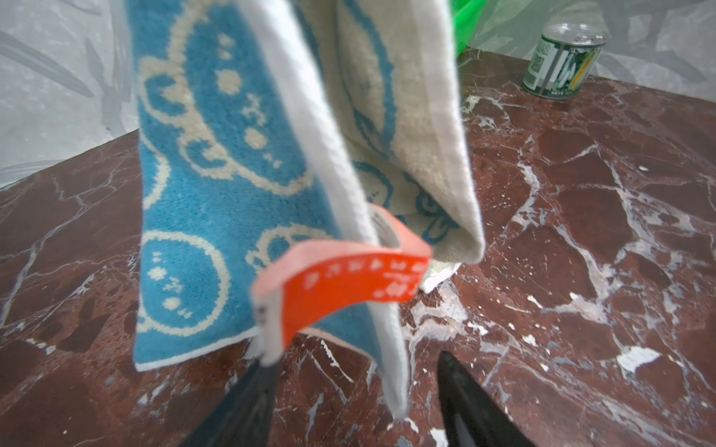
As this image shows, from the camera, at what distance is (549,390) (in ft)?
0.487

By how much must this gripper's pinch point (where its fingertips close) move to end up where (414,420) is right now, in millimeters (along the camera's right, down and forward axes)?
(33, 55, 49)

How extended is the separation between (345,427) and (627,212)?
0.944 ft

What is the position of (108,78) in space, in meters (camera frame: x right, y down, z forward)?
(-0.343, -0.186, 0.346)

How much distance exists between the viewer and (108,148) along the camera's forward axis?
13.16 inches

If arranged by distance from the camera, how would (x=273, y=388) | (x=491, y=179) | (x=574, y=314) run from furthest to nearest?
1. (x=491, y=179)
2. (x=574, y=314)
3. (x=273, y=388)

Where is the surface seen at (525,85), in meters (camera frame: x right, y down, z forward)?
(0.248, -0.188, 0.369)

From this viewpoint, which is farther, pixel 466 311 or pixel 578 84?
pixel 578 84

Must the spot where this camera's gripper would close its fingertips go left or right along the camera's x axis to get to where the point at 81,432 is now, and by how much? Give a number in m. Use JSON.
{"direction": "left", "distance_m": 0.163}

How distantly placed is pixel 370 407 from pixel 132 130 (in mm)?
487

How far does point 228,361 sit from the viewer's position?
6.59 inches

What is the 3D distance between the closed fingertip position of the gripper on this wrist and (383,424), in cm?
7.6

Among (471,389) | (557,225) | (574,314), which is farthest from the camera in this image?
(557,225)

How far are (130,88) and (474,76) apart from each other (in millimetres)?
523

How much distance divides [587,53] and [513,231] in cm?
26.5

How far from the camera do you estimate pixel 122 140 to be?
34.3cm

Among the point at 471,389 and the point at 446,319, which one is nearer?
the point at 471,389

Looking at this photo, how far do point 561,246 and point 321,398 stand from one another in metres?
0.214

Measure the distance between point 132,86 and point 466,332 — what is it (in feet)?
1.690

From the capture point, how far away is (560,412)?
0.142 metres

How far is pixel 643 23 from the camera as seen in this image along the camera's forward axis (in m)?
0.377

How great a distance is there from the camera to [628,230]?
213mm

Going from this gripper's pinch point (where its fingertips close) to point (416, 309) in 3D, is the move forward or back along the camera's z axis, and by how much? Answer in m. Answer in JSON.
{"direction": "forward", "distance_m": 0.087}

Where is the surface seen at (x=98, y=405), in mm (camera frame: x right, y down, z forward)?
(-161, 107, 157)

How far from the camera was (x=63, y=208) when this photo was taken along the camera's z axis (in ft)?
0.877

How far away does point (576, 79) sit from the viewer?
32.9 centimetres
